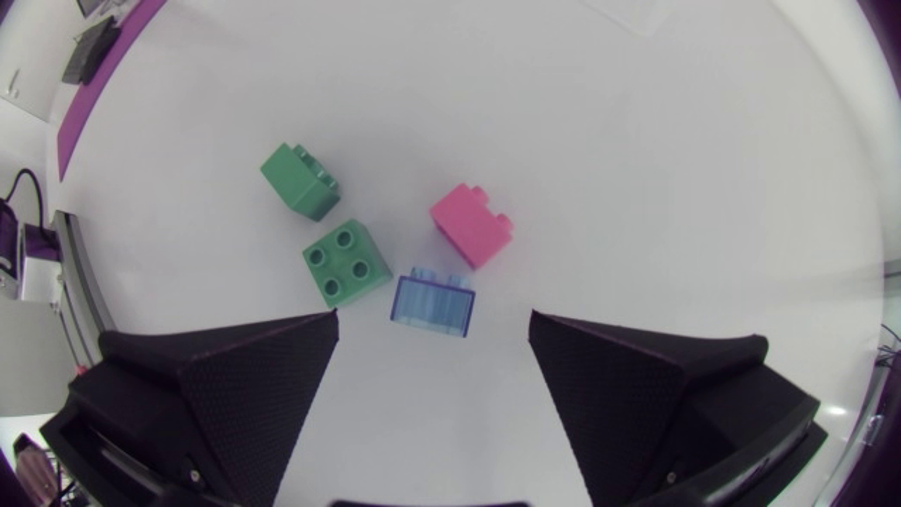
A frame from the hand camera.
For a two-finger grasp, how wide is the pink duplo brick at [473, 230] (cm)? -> About 2.0 centimetres.
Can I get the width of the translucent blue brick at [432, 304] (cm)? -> About 1.9 centimetres.
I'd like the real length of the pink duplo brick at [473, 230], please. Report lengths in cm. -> About 3.1 centimetres.
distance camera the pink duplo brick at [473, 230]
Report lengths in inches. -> About 5.1 inches.
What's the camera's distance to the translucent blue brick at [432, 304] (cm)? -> About 12.5 centimetres.
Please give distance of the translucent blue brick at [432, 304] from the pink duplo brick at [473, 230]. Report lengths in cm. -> About 3.4 centimetres.
